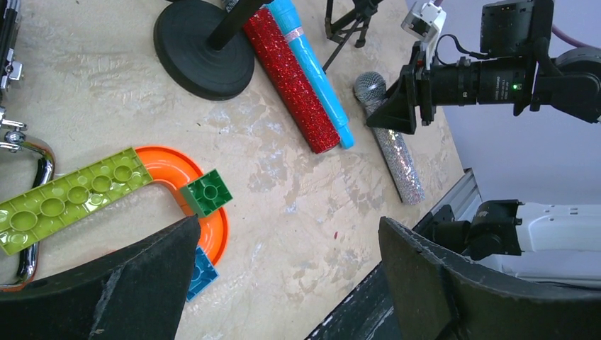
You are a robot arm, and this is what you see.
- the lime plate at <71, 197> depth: 21.1cm.
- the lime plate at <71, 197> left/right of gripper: Left.
